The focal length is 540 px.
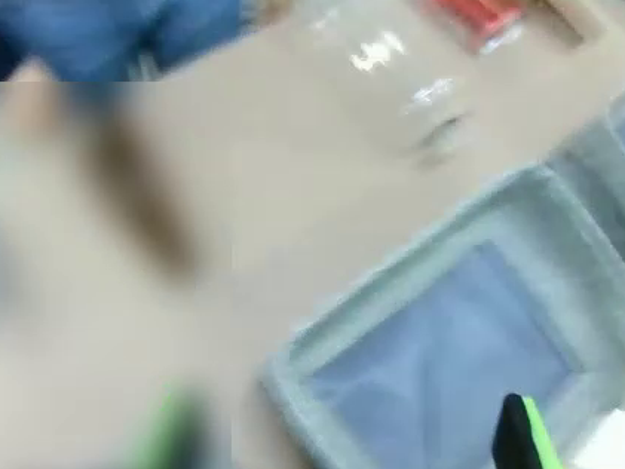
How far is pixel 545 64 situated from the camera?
617mm

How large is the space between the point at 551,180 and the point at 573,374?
191 millimetres

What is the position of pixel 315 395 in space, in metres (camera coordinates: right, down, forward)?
(0.002, 0.128, 0.415)

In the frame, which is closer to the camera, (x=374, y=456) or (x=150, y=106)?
(x=374, y=456)

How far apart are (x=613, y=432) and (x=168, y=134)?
0.48 meters

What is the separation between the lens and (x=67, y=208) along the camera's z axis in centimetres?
47.4

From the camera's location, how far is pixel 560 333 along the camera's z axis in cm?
47.1

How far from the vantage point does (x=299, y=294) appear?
1.524 feet

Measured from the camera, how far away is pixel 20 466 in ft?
1.22

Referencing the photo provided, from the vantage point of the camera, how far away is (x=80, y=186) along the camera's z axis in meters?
0.48

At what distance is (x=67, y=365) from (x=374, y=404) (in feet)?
0.85

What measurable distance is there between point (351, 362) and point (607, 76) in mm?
523

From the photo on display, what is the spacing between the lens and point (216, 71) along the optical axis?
21.84 inches

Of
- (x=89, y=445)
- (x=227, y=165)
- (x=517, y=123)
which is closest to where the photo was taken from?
(x=89, y=445)

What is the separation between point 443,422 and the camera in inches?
16.73

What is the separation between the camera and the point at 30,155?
49.4 cm

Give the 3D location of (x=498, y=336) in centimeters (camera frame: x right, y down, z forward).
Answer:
(16.9, 9.1, 46.5)

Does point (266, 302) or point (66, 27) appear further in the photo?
point (66, 27)

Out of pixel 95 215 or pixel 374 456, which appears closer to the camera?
pixel 374 456

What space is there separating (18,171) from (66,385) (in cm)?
22.4

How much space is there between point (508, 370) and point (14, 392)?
437 mm

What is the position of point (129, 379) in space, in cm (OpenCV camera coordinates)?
(-15.1, 11.8, 41.6)

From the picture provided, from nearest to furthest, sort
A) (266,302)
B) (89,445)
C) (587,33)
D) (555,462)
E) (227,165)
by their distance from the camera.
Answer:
1. (555,462)
2. (89,445)
3. (266,302)
4. (227,165)
5. (587,33)
